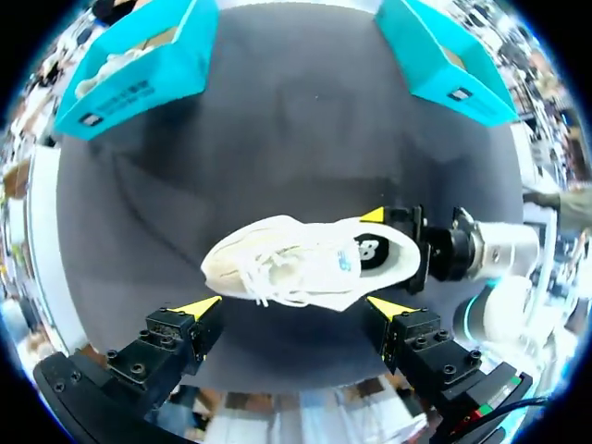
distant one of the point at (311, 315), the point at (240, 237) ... point at (311, 315)
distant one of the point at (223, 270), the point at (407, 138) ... point at (407, 138)
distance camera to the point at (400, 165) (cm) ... 30.2
